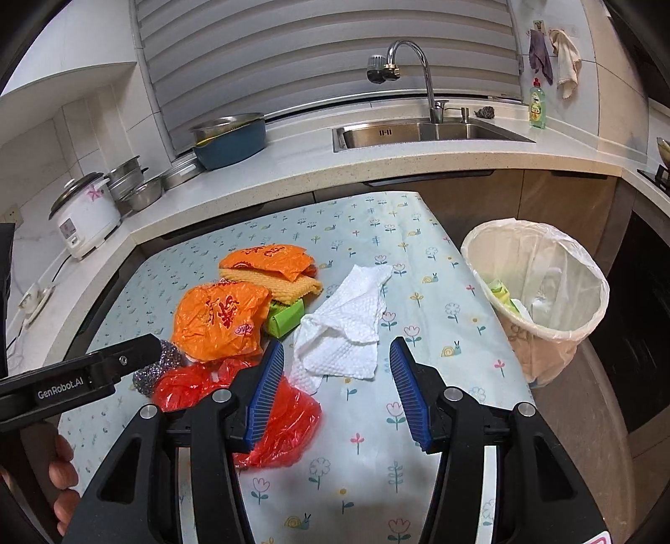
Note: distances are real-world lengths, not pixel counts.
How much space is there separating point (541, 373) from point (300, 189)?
528mm

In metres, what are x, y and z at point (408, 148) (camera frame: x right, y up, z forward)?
(0.154, 0.283, 0.488)

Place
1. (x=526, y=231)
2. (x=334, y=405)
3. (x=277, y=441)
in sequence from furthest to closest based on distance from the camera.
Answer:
(x=526, y=231) > (x=334, y=405) > (x=277, y=441)

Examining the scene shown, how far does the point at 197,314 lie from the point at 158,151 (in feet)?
3.65

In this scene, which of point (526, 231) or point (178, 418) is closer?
point (178, 418)

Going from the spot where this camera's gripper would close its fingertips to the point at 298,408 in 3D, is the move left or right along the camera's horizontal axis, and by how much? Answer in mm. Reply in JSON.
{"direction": "left", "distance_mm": 29}

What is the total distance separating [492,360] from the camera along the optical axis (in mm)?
194

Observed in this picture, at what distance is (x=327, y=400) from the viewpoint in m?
0.21

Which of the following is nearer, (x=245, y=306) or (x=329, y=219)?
(x=245, y=306)

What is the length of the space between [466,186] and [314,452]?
567mm

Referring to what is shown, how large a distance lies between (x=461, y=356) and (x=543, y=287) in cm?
33.3

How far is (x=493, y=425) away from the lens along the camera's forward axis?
0.208 ft

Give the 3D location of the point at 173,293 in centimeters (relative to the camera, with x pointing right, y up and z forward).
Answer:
(-28.2, -2.1, 38.7)

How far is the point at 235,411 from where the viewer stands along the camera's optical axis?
7.2cm

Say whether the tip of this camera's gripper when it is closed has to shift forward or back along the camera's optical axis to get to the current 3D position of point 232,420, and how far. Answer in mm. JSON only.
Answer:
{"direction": "back", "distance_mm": 61}

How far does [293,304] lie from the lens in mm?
264

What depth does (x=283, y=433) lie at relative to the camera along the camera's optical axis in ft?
0.55

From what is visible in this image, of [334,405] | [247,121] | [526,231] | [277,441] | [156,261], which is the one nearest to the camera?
[277,441]

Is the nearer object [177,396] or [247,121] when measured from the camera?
[177,396]

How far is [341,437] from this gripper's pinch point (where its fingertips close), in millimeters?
99

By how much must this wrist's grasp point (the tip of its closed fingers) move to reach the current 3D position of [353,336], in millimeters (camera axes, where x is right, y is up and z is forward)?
(14, -14, 106)

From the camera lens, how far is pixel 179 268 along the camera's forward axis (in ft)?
1.48

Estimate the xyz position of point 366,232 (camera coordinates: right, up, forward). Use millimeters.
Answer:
(45, 74, 386)

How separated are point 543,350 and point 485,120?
3.147 ft

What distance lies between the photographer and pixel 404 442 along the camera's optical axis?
164 millimetres

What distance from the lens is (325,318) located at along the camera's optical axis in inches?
9.54

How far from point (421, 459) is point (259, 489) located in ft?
0.42
